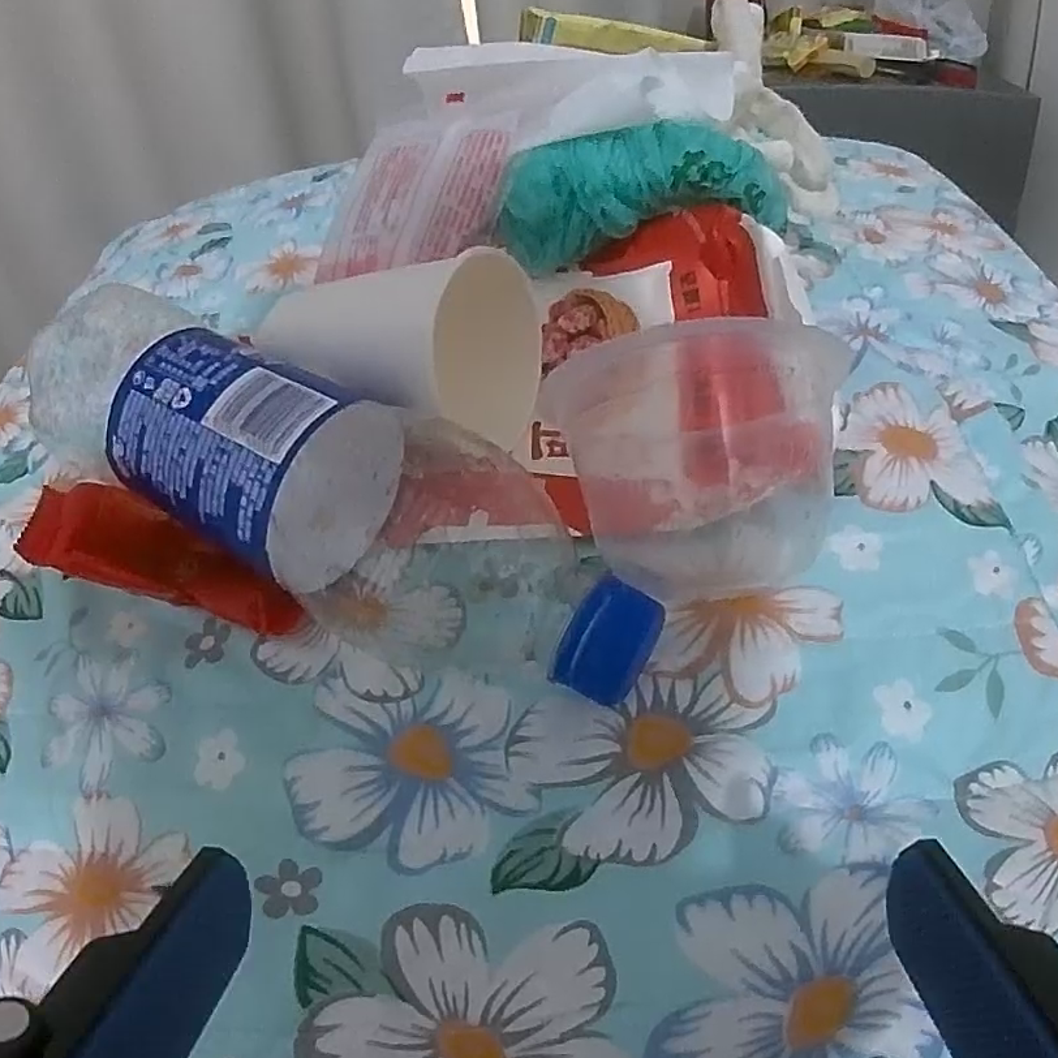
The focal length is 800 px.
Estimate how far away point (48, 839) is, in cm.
19.6
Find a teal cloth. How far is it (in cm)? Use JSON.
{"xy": [633, 177], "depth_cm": 27.0}
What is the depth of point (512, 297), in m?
0.248
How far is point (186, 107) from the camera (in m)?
0.877
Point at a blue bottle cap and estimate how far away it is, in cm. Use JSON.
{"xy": [605, 636], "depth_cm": 19.3}
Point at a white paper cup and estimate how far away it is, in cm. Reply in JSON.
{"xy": [425, 332], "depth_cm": 21.6}
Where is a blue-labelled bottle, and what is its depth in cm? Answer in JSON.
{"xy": [235, 450], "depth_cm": 19.7}
